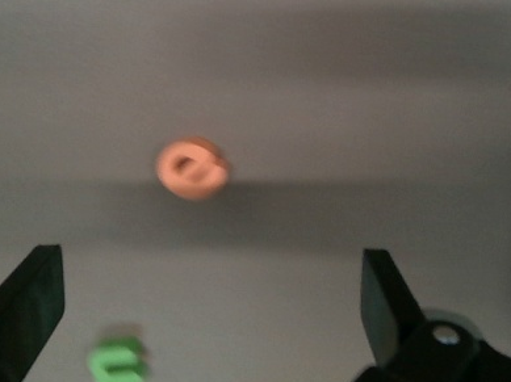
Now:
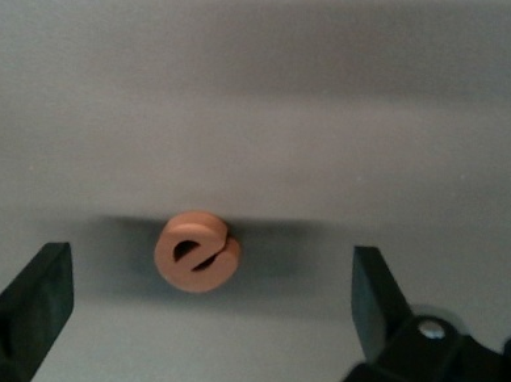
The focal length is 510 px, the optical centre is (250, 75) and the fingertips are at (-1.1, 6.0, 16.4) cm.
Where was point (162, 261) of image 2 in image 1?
[163, 171]
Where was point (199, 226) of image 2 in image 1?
[196, 147]
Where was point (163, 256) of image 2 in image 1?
[164, 167]
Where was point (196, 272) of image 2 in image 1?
[195, 183]
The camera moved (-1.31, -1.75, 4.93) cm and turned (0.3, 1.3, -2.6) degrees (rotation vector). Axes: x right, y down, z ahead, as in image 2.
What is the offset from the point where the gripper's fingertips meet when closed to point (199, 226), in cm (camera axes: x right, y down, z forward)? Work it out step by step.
In image 1: (196, 147)
Lens distortion: small
Corrected for the turn = (196, 147) rotated by (-0.3, -1.3, 2.6) degrees = (181, 147)
Disparity in y = 147 - 226 = -79 px
Pixels from centre = 147 - 75 = 72 px
Depth = (focal length * move down - pixels from centre * move ahead) / disparity = (510 * (-1.75) - 72 * 4.93) / (-79) = (-892.5 - 354.96) / (-79) = -1247.46 / (-79) = 15.8 cm
Right of the camera = (x - centre x) * depth / focal length = (199 - 250) * 15.8 / 510 = -1.6 cm
Down from the camera = (y - centre y) * depth / focal length = (226 - 75) * 15.8 / 510 = 4.7 cm
Offset = (right, down, depth) - fingertips = (-1.6, 4.7, 15.8) - (-1.1, 6.0, 16.4) = (-0.5, -1.3, -0.6) cm
Would the fingertips close on that exact spot? maybe
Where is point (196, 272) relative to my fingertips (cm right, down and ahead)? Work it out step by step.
In image 1: (195, 183)
Lens distortion: small
Corrected for the turn = (195, 183) rotated by (-0.3, -1.3, 2.6) degrees = (178, 183)
Disparity in y = 183 - 272 = -89 px
Pixels from centre = 183 - 75 = 108 px
Depth = (focal length * move down - pixels from centre * move ahead) / disparity = (510 * (-1.75) - 108 * 4.93) / (-89) = (-892.5 - 532.44) / (-89) = -1424.94 / (-89) = 16.0 cm
Right of the camera = (x - centre x) * depth / focal length = (196 - 250) * 16.0 / 510 = -1.7 cm
Down from the camera = (y - centre y) * depth / focal length = (272 - 75) * 16.0 / 510 = 6.2 cm
Offset = (right, down, depth) - fingertips = (-1.7, 6.2, 16.0) - (-1.1, 6.0, 16.4) = (-0.6, 0.2, -0.4) cm
Would the fingertips close on that exact spot? yes
